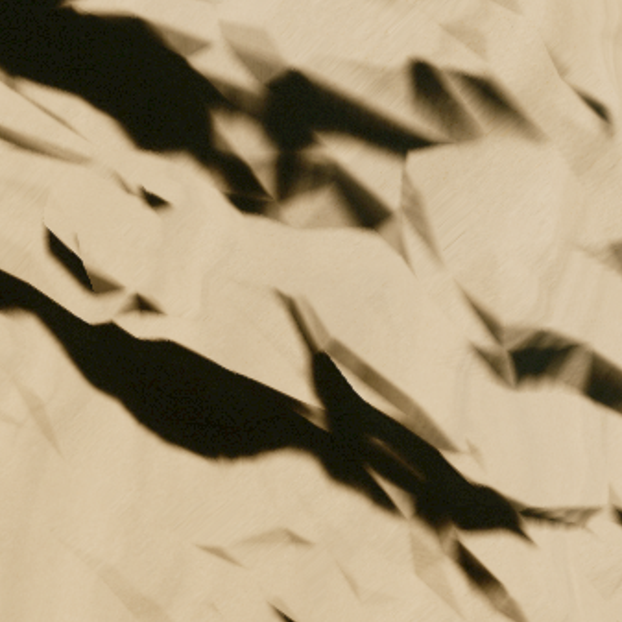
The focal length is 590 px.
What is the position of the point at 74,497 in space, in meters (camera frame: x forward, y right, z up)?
(9.18, -3.60, -2.75)

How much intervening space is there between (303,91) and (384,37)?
1091 mm

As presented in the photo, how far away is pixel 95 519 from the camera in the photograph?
916 cm

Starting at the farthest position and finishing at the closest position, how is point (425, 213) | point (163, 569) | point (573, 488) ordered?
point (163, 569) → point (573, 488) → point (425, 213)

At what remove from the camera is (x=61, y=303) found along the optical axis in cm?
820

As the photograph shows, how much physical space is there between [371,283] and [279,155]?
1.97 metres

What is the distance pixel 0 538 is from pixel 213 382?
380 cm

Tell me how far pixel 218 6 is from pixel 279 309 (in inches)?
152

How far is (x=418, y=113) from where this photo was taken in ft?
21.8

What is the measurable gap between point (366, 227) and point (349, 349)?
5.19 feet

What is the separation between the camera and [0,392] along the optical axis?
889cm

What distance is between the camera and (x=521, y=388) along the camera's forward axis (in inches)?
325

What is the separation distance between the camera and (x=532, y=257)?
23.4ft

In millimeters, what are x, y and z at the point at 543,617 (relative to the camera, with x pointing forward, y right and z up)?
(8458, 2967, -3876)

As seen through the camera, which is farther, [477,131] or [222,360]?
[222,360]

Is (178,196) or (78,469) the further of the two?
(78,469)

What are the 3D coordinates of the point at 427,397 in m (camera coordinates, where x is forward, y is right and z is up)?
(7.28, 1.35, -0.97)

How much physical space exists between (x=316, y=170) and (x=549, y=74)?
2849 mm

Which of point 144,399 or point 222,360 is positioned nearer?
point 222,360

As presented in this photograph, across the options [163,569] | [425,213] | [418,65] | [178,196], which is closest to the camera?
[418,65]

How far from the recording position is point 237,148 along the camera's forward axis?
24.4 ft

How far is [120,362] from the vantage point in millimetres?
9066

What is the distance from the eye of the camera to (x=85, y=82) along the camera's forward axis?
7.72 meters
